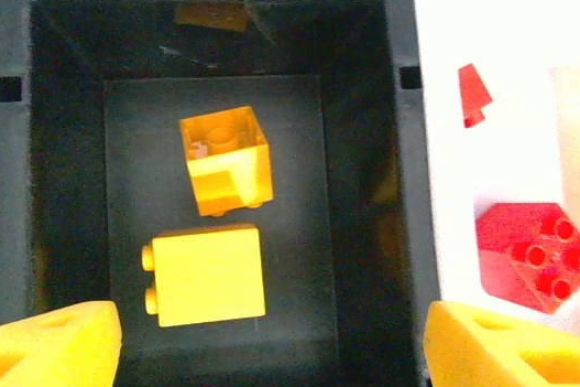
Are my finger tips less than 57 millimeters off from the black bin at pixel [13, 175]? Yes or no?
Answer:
No
